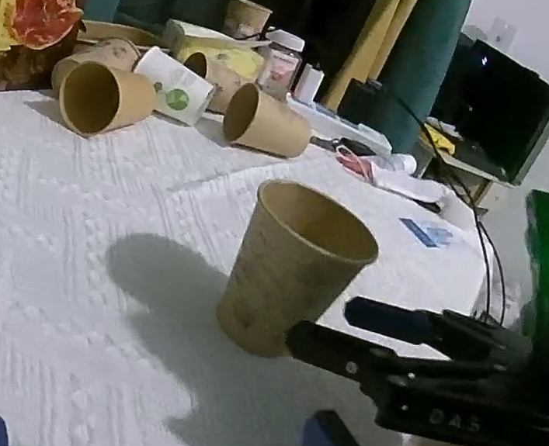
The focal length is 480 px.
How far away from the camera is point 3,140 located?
349 mm

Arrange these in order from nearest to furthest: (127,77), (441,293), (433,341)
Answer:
1. (433,341)
2. (127,77)
3. (441,293)

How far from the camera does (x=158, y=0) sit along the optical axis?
1347mm

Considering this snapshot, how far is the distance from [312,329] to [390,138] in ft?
3.694

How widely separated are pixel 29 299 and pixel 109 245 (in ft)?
0.251

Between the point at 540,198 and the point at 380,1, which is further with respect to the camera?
the point at 380,1

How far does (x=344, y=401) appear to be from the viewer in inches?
10.78

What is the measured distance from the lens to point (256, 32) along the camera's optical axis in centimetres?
75.1

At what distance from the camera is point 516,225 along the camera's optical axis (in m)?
2.136

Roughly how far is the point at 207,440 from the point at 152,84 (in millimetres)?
398

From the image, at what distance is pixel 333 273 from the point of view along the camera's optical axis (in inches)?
9.23

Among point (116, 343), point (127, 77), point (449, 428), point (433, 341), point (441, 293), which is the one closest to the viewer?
point (449, 428)

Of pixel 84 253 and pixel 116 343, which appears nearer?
pixel 116 343

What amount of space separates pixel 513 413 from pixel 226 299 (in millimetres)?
171

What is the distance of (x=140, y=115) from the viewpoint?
453 millimetres

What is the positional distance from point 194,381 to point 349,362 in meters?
0.082

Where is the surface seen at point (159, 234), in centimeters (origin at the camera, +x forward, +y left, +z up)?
(33.0, 8.0, -0.8)

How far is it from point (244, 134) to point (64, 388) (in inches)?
14.45

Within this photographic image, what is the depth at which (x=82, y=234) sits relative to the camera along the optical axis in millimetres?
290

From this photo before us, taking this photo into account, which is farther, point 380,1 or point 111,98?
point 380,1

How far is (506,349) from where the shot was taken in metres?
0.230

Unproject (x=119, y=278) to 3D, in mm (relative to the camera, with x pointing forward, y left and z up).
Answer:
(271, 92, -33)

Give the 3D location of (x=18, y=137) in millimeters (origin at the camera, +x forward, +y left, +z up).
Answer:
(360, 212, 79)
